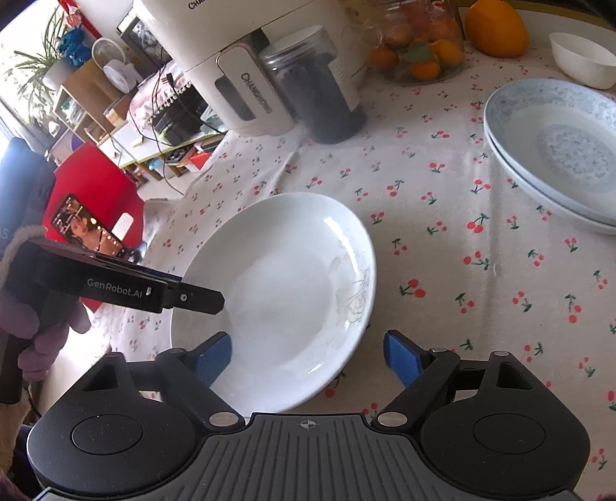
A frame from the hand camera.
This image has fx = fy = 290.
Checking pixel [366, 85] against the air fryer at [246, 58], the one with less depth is the air fryer at [246, 58].
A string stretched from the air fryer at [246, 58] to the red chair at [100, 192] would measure 393 millimetres.
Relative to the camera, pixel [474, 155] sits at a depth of 201 millimetres.
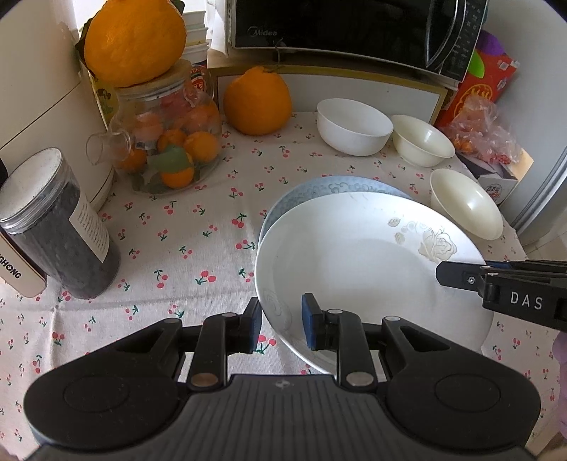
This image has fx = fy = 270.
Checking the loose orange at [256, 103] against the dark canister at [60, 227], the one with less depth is the dark canister.
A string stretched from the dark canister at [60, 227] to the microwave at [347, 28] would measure 419 millimetres.
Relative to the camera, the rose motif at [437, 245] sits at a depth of 189 millimetres.
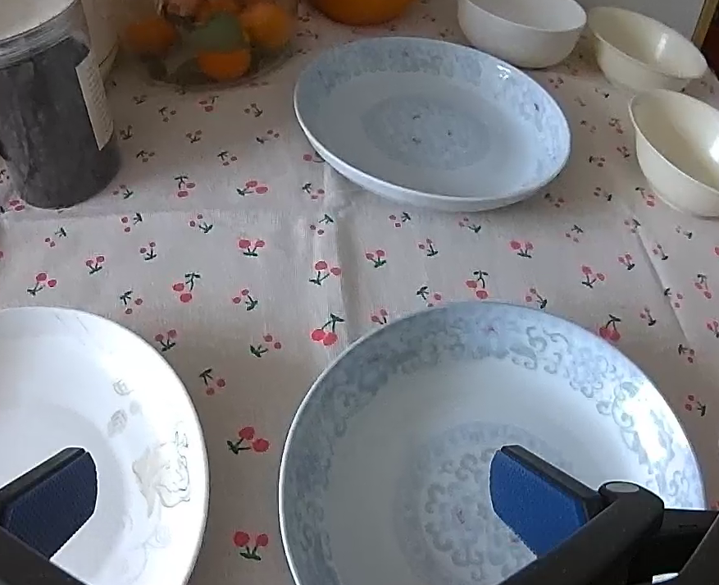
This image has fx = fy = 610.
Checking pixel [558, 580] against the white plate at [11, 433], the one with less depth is pixel [558, 580].
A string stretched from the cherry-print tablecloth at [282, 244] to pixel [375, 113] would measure 129 millimetres.
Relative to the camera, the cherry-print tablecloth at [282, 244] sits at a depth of 323 millimetres.
